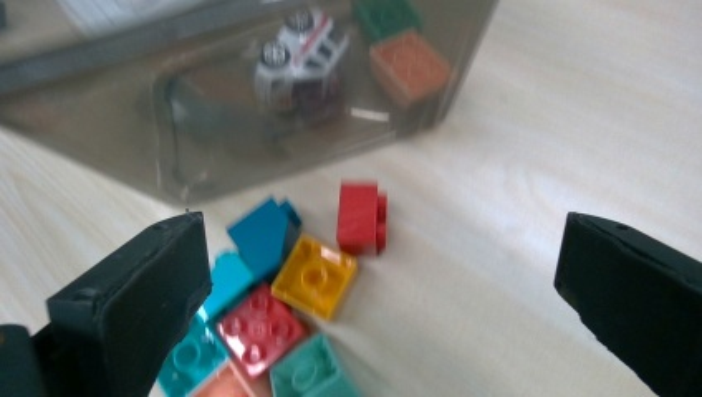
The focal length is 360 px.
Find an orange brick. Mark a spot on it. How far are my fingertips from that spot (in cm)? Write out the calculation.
Where the fingertips would meet: at (378, 219), depth ≈ 11.2 cm
Orange brick: at (411, 68), depth ≈ 15.8 cm
Ahead = object depth - fingertip depth = 15.8 - 11.2 = 4.6 cm
Right of the fingertips ≈ 1.8 cm
Down from the fingertips ≈ -6.4 cm
Total distance = sqrt(ahead^2 + right^2 + down^2) = sqrt(4.6^2 + 1.8^2 + (-6.4)^2) = 8.1 cm
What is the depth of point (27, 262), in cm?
21.8
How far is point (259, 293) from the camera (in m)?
0.175
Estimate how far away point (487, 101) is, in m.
0.232
